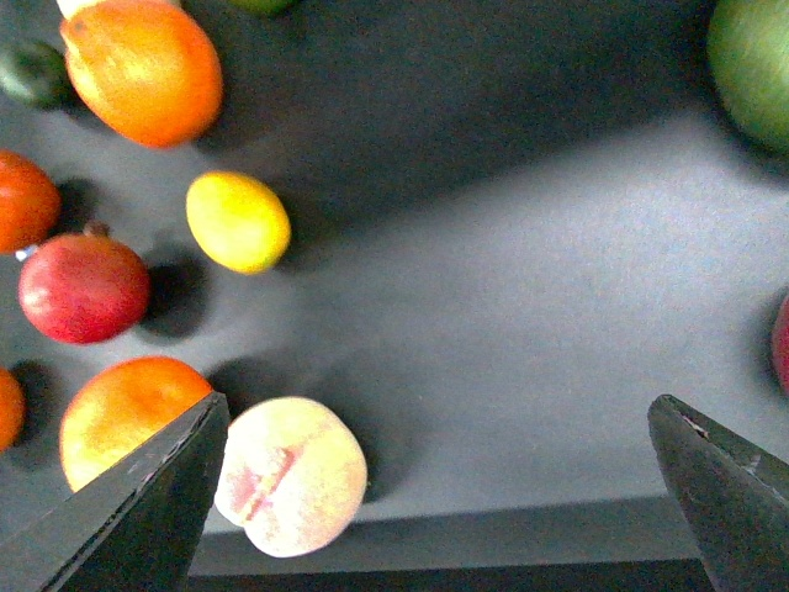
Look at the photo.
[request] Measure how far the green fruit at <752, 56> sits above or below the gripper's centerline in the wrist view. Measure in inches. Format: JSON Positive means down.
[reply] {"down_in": -2.3}
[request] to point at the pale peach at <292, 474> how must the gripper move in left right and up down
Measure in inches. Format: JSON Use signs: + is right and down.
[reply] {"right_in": -2.3, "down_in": 5.0}
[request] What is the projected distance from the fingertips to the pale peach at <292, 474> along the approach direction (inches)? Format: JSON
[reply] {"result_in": 3.6}
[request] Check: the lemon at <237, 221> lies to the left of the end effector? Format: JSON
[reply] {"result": true}
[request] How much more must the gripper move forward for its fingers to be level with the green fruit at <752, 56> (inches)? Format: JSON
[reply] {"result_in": 5.6}
